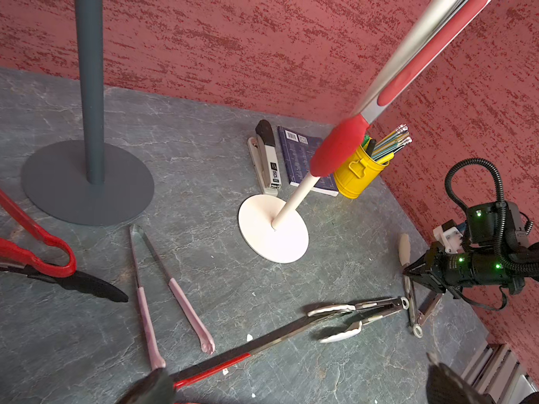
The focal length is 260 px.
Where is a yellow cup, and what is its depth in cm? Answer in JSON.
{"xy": [361, 170], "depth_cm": 60.6}
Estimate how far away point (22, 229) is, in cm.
28.6
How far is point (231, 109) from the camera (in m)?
0.614
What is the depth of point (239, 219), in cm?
44.4
